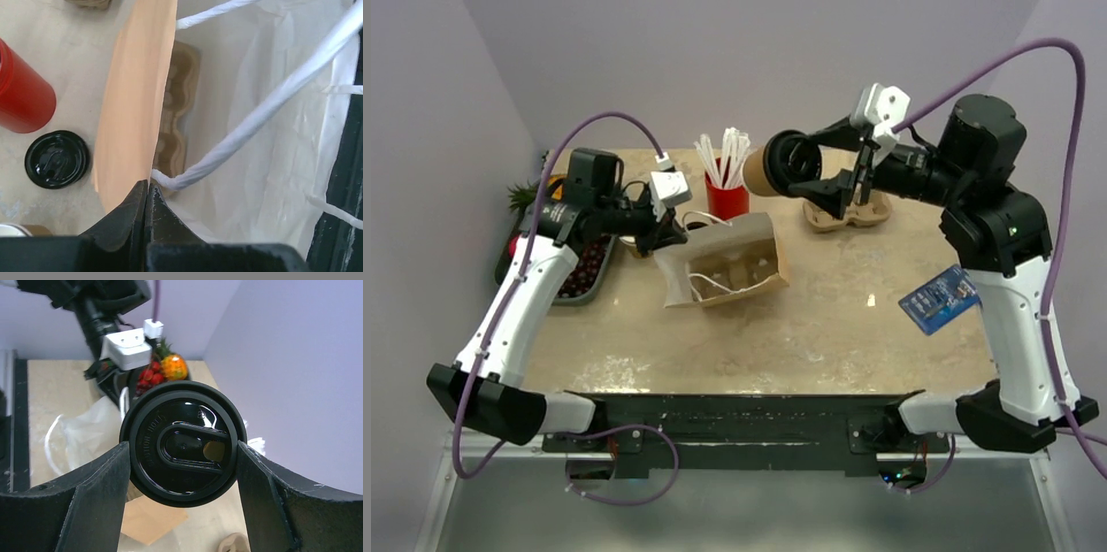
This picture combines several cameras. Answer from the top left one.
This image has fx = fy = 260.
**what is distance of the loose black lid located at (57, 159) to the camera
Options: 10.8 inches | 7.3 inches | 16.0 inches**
16.0 inches

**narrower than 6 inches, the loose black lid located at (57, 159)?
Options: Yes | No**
Yes

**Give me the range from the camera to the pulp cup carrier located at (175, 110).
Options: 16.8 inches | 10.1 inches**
10.1 inches

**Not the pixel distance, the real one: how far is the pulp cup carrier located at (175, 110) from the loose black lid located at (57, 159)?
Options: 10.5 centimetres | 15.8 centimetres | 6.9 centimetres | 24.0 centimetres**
24.0 centimetres

